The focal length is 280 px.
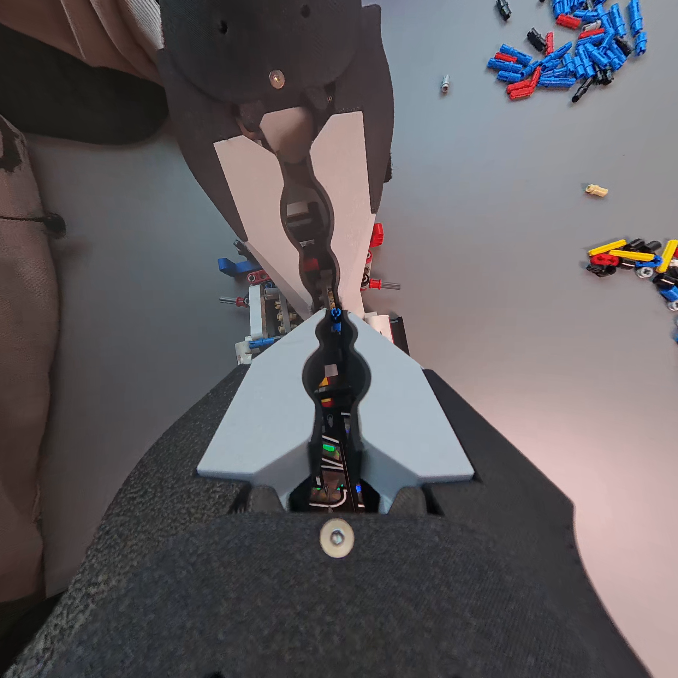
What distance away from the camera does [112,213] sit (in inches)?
9.28

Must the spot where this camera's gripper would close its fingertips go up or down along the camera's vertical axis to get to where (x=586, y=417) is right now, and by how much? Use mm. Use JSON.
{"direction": "down", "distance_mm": 70}

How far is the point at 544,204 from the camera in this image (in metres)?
0.208

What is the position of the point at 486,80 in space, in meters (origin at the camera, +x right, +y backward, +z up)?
(0.111, -0.214, 0.195)

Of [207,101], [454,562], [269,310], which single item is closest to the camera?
[454,562]

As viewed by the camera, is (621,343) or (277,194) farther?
(621,343)

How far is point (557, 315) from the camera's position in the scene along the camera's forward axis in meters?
0.205

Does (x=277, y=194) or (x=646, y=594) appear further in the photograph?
(x=646, y=594)

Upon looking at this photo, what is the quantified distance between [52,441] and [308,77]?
1.037 feet

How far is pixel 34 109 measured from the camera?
231mm

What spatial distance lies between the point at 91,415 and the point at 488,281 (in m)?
0.330

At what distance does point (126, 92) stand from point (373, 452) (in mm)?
318

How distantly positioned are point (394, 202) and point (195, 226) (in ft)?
0.523

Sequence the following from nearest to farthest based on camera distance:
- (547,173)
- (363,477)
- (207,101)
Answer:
(363,477) < (207,101) < (547,173)

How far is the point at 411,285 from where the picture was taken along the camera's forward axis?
0.214m

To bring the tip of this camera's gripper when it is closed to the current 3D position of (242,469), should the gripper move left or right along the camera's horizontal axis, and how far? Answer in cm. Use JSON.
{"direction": "left", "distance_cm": 2.2}

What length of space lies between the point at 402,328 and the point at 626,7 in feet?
0.940

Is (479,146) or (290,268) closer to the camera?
(290,268)

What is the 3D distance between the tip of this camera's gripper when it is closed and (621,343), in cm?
20.5

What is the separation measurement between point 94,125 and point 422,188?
265 mm

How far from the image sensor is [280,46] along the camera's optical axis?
10.8cm

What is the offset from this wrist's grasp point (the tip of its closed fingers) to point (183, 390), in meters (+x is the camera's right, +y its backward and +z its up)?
(-0.124, -0.074, -0.055)

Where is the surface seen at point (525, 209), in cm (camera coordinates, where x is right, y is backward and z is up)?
(13.7, -20.9, 9.5)

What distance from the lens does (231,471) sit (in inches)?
2.52

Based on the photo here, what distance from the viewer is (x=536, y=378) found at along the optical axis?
20.4 cm

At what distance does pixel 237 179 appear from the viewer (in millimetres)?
126

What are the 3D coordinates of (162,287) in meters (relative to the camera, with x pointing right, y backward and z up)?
(-0.143, -0.231, 0.041)
